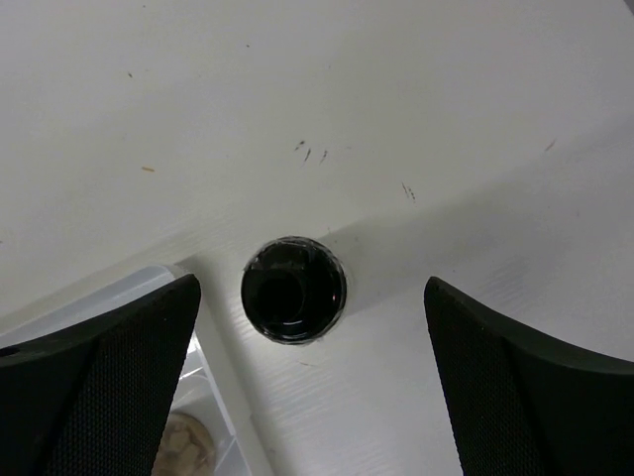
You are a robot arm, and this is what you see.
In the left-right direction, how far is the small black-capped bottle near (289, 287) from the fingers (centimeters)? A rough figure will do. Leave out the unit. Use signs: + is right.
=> -1
